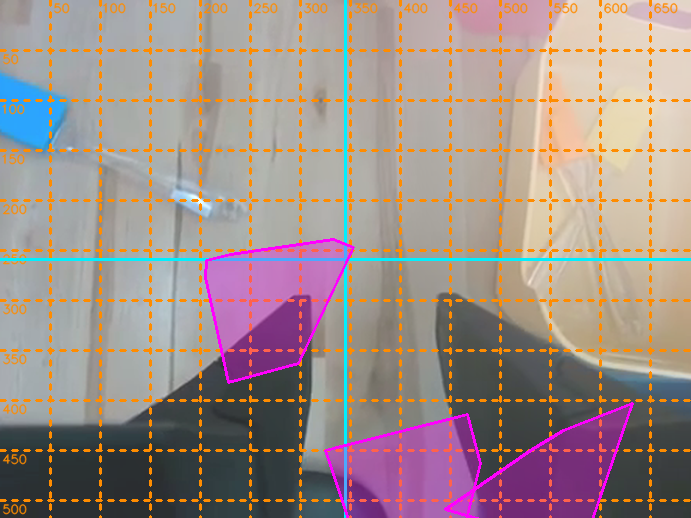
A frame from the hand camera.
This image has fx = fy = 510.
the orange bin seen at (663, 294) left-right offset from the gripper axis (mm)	201 right
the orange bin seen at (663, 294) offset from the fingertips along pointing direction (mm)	195
